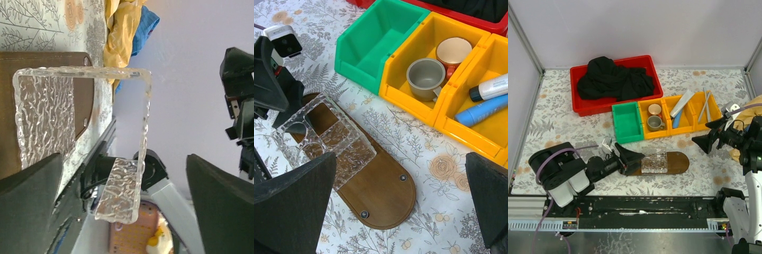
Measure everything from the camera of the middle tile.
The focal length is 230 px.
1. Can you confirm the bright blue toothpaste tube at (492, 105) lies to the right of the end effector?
Yes
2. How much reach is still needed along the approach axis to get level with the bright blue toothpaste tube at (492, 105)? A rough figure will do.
0.18 metres
